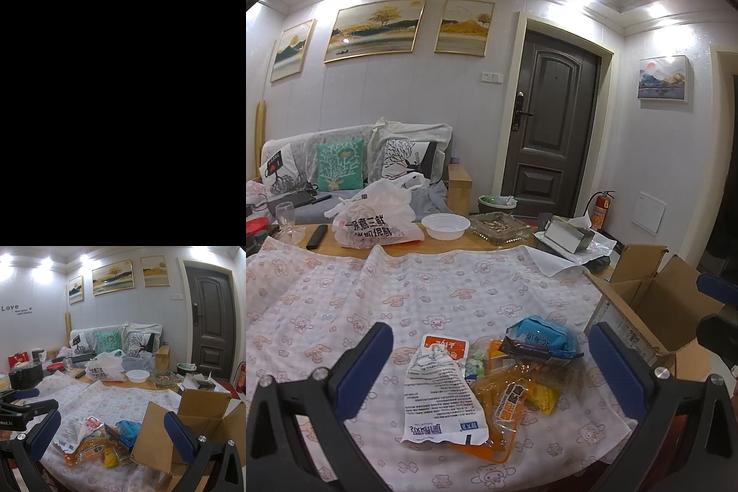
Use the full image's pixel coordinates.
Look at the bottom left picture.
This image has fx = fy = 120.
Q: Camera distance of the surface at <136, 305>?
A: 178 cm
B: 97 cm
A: A: 178 cm
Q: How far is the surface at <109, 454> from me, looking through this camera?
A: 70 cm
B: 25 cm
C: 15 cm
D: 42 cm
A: B: 25 cm
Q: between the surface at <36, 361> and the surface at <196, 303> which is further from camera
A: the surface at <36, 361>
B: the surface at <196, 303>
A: B: the surface at <196, 303>
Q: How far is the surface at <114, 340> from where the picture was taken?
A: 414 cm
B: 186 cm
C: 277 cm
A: B: 186 cm
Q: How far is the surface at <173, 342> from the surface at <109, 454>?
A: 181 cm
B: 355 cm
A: A: 181 cm
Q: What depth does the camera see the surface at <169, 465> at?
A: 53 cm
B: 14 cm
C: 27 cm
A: B: 14 cm
